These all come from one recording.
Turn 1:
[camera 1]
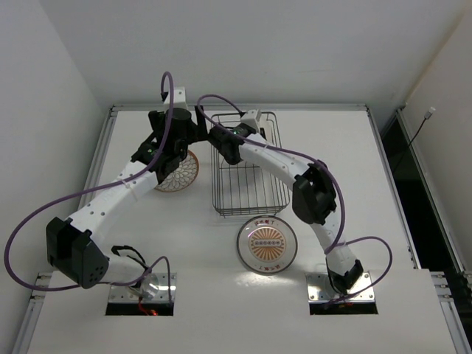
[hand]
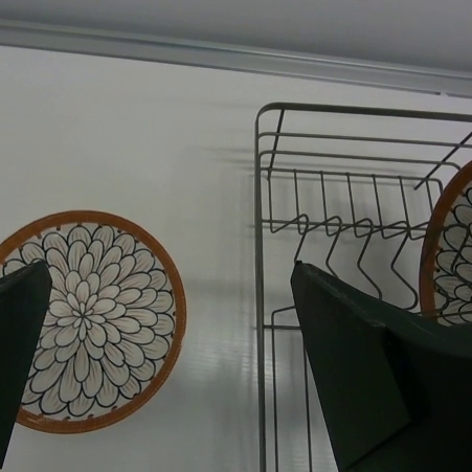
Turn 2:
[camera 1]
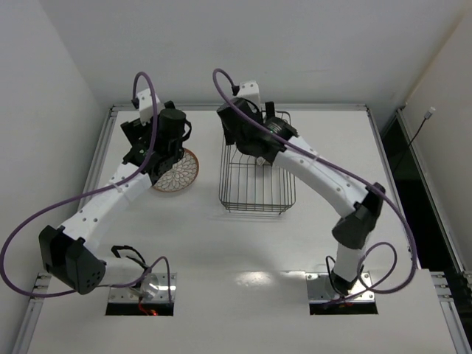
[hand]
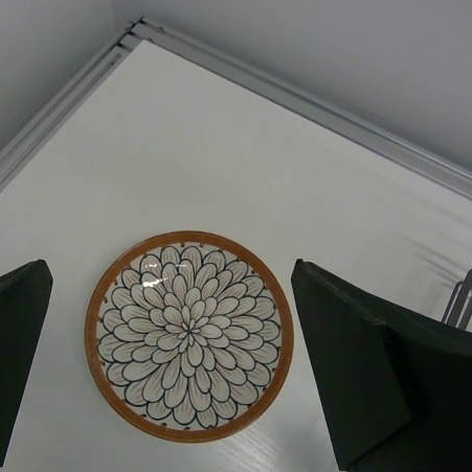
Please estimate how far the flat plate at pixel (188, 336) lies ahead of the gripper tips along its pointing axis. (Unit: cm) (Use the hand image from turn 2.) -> 10.0 cm
